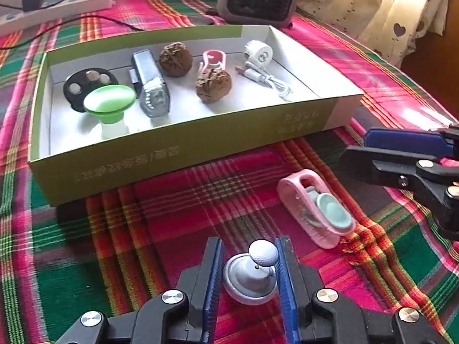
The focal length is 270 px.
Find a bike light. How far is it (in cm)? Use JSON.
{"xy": [152, 84], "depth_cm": 16.6}
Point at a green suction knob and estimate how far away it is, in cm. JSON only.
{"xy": [108, 103], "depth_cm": 13.7}
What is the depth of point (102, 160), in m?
0.120
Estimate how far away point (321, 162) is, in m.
0.192
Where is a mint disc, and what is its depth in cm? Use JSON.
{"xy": [335, 211], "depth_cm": 13.5}
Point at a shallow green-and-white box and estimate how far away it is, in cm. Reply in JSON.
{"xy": [178, 158], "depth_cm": 15.0}
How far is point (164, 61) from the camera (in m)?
0.211
